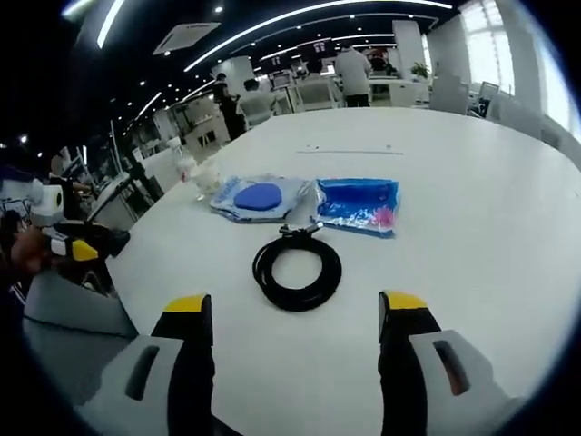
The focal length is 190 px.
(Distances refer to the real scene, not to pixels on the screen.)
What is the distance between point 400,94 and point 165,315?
3134 mm

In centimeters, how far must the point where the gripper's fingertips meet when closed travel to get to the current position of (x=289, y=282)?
10.2

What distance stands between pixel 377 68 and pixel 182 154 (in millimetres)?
4233

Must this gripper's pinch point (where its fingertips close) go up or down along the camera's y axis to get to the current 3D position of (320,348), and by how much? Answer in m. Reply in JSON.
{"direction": "down", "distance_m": 0.074}

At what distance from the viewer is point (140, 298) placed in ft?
0.815

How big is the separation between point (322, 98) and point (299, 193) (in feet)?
7.219

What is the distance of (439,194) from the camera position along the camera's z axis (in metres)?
0.263

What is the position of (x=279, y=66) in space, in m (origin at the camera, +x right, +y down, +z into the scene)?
(-0.254, -2.710, 2.729)

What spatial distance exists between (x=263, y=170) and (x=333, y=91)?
6.734ft

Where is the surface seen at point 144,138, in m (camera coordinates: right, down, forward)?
(-4.098, -2.131, 3.822)

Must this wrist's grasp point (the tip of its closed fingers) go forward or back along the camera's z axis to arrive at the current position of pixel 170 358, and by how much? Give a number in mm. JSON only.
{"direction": "back", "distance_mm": 81}

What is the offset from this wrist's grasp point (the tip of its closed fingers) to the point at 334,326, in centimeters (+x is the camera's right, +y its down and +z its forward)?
(3.1, 5.7, 4.1)

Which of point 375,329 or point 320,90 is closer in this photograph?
point 375,329

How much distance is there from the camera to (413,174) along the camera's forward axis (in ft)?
1.057

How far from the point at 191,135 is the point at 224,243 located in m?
5.342

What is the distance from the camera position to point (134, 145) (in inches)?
141.91

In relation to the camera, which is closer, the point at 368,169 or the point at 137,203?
the point at 368,169

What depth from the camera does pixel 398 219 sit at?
0.252m

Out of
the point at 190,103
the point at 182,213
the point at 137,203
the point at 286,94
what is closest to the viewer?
the point at 182,213

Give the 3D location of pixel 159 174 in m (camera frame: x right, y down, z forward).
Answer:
(-1.423, -0.434, 1.656)

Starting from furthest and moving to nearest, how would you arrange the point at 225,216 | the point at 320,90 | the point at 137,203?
1. the point at 320,90
2. the point at 137,203
3. the point at 225,216

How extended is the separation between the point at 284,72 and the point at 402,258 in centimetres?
374.0

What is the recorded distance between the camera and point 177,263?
11.72 inches

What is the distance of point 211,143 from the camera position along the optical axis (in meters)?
4.432

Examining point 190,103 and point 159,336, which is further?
point 190,103

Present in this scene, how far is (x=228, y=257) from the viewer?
0.281 meters

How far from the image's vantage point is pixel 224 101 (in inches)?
116.50
